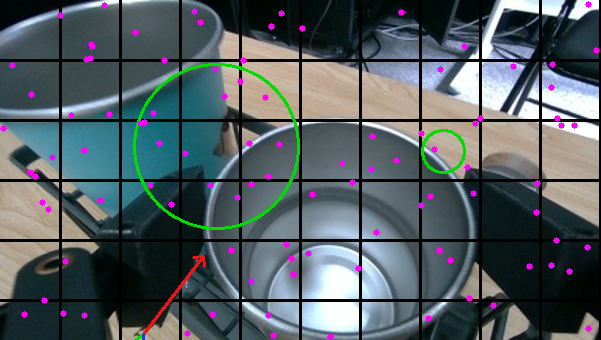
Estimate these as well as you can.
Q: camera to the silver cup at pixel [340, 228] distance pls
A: 13.0 cm
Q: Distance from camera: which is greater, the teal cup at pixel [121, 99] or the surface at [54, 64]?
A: The surface at [54, 64]
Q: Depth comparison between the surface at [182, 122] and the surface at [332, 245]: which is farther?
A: The surface at [332, 245]
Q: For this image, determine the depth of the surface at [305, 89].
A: 36.5 cm
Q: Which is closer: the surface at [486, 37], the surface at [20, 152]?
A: The surface at [20, 152]
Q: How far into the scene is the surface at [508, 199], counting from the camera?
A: 7.3 cm
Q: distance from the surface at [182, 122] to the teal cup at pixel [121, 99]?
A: 2.2 cm
